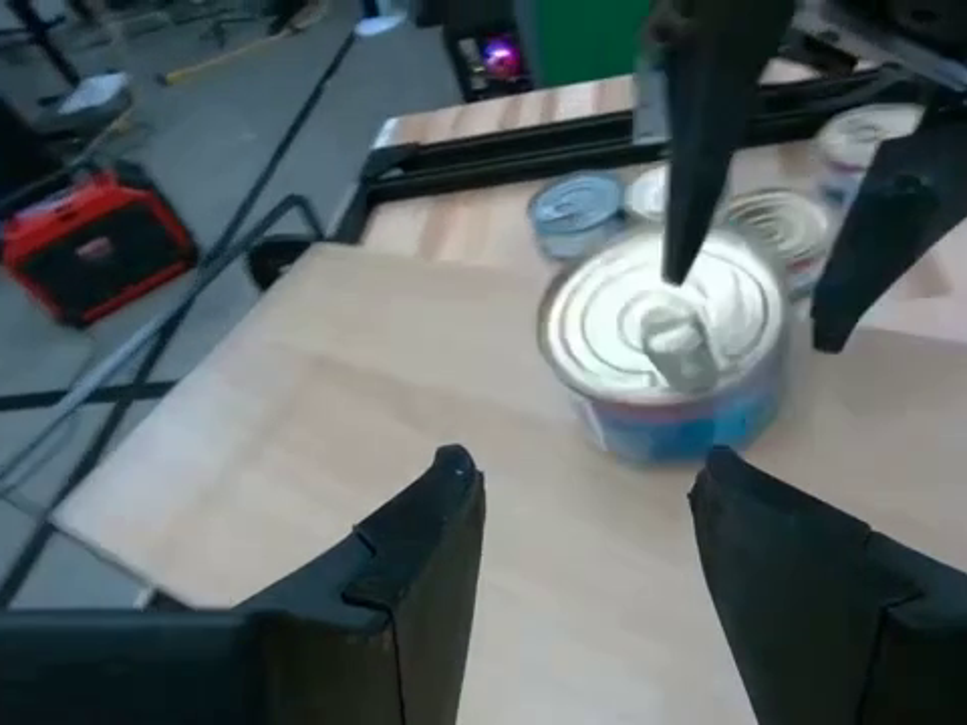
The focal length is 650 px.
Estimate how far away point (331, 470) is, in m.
0.270
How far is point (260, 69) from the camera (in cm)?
374.3
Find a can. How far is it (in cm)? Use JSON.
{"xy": [575, 208], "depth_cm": 55.4}
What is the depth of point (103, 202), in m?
2.259
